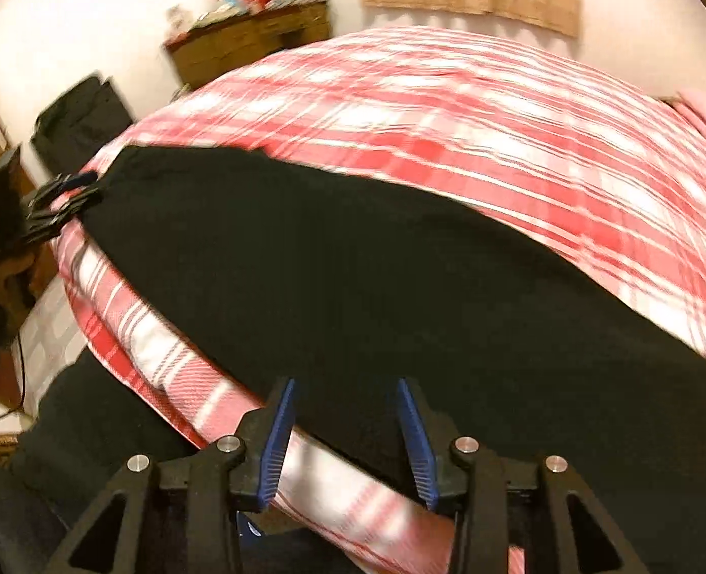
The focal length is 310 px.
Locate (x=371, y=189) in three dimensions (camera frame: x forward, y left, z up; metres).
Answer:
(0.211, -0.013, 0.068)

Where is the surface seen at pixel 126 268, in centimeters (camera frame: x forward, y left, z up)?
(22.7, 20.4, 2.0)

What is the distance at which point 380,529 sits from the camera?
109mm

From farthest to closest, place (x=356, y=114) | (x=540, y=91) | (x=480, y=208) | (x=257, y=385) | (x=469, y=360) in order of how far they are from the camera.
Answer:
(x=540, y=91) → (x=356, y=114) → (x=480, y=208) → (x=257, y=385) → (x=469, y=360)

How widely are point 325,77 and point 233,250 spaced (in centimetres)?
43.1

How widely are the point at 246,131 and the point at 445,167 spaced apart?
10.00 inches

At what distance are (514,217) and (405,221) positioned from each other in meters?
0.085

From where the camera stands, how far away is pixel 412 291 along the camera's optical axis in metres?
0.167

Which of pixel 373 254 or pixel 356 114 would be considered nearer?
pixel 373 254

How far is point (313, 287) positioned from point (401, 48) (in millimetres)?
758

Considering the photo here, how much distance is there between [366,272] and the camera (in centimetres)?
17.9

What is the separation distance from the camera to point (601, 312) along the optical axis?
13.6 cm

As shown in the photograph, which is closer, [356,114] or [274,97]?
[356,114]

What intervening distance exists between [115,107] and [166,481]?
210.8cm

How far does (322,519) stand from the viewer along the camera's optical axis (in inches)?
4.67

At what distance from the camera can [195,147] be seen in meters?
0.295

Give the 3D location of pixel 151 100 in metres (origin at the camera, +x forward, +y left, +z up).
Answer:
(1.513, 1.356, 1.310)

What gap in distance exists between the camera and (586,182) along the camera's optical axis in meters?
0.227

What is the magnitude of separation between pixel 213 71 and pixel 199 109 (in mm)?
1563

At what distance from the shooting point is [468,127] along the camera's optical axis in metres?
0.294

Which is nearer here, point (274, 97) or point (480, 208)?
point (480, 208)

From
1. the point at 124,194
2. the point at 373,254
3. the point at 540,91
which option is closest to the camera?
the point at 373,254

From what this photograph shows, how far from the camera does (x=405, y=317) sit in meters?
0.159
